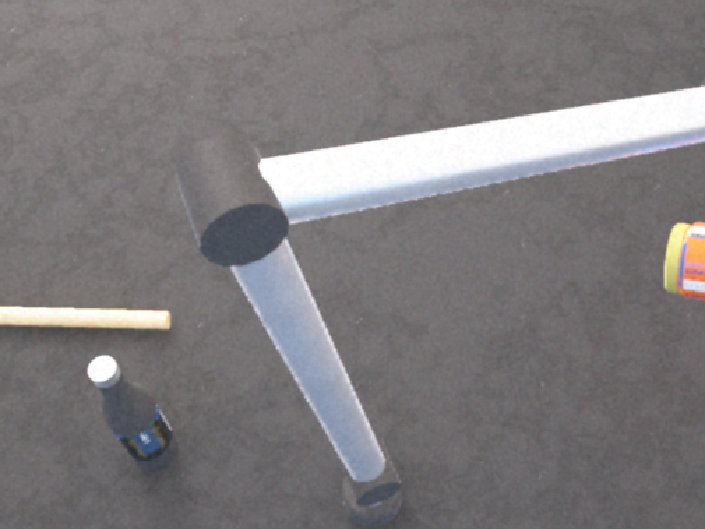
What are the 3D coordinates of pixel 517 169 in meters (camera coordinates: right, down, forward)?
(0.114, -0.066, 0.566)

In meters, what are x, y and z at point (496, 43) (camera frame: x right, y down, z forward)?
(0.260, -0.399, 1.481)

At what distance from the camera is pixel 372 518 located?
3.166ft

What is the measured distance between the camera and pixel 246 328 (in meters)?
1.165

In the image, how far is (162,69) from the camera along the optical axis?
149.9cm

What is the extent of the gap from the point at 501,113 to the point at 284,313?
2.965 feet

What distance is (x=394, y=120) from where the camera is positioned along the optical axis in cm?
138.6

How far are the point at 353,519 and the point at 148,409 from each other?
0.283 metres

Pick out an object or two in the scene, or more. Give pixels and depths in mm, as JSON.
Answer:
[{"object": "bottle", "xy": [134, 418], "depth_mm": 931}, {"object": "hammer", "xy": [34, 317], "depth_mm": 1169}]

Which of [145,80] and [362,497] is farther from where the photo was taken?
[145,80]

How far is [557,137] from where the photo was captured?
57.2 cm

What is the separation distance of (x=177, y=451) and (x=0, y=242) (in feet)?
1.609

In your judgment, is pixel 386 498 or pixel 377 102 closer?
pixel 386 498

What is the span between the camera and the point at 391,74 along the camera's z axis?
57.14 inches

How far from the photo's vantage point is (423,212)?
1.267 meters

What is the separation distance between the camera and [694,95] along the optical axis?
0.633 m

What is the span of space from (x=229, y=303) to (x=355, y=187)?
713mm
